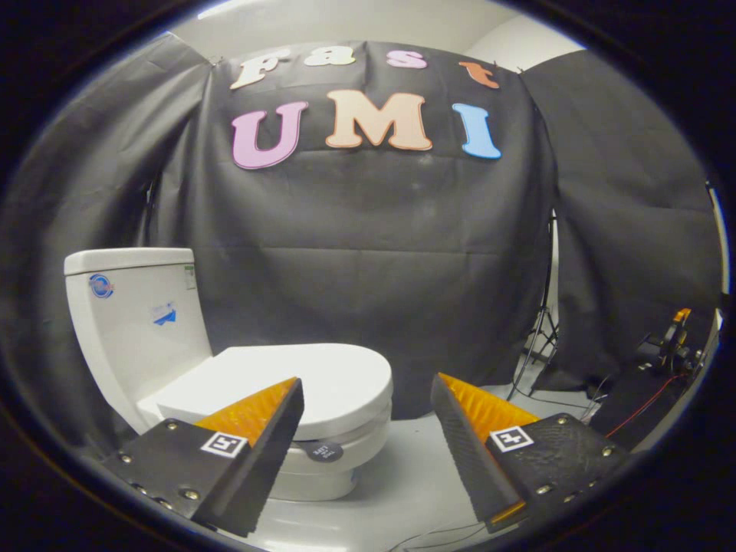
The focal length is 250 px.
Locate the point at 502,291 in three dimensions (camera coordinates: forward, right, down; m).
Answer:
(0.815, 0.485, 0.061)

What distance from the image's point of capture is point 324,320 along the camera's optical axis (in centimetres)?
79.0

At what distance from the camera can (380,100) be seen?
0.73 metres

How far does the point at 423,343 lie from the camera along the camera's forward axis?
803 millimetres

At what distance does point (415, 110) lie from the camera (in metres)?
0.75

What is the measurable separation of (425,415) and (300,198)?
3.364 ft

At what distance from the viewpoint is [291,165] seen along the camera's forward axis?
773 millimetres

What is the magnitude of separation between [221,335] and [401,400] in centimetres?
71.8

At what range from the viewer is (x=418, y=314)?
793 millimetres

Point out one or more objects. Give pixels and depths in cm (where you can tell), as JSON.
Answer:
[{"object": "pale floor", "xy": [408, 475]}, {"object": "light stand", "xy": [541, 318], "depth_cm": 88.3}, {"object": "small dark round tag", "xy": [325, 451]}, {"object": "tank", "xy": [132, 322]}, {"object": "toilet lid", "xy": [337, 382]}]

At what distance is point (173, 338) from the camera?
1.375 ft

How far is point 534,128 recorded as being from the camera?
2.592 feet

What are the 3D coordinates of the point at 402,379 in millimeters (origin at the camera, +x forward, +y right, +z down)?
(809, 123, 414)

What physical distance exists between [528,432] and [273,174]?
0.95 meters

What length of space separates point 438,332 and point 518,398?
1.969 feet
